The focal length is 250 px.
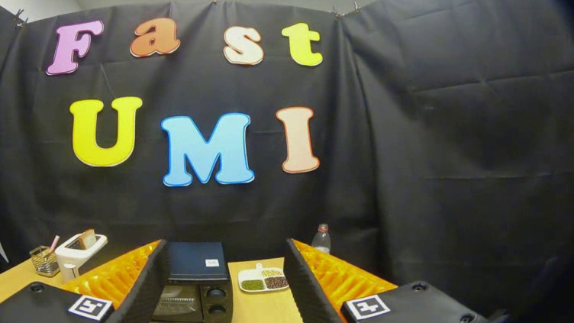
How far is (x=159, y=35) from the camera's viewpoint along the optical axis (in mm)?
927

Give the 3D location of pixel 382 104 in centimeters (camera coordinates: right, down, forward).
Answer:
(40.5, -25.7, 96.8)

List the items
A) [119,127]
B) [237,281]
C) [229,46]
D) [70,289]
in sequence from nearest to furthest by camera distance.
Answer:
[70,289]
[237,281]
[119,127]
[229,46]

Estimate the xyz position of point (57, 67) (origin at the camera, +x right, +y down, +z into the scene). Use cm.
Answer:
(-106.8, -51.9, 73.3)

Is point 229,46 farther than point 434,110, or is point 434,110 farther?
point 229,46

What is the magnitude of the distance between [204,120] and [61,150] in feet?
2.18

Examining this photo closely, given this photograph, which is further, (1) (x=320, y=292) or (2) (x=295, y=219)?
(2) (x=295, y=219)

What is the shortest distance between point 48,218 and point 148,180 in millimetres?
546

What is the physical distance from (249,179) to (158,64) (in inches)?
27.68

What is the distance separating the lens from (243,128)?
1.00m

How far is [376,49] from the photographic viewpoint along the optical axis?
0.98 meters

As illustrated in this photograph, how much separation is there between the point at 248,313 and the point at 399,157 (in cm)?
77.2

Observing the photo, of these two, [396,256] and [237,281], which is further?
[396,256]

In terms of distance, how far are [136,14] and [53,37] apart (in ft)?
1.65

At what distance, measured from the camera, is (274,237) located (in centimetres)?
101.9

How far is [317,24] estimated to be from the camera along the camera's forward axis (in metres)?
1.18

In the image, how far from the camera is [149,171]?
0.87 meters

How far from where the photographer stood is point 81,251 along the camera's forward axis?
0.48 metres

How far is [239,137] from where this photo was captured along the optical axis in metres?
0.99

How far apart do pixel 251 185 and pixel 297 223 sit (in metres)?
0.28

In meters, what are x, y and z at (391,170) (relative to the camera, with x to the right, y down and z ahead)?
(0.411, 0.044, 0.914)

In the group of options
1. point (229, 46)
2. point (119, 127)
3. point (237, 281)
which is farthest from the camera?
point (229, 46)

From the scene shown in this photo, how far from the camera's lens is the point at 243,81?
40.47 inches
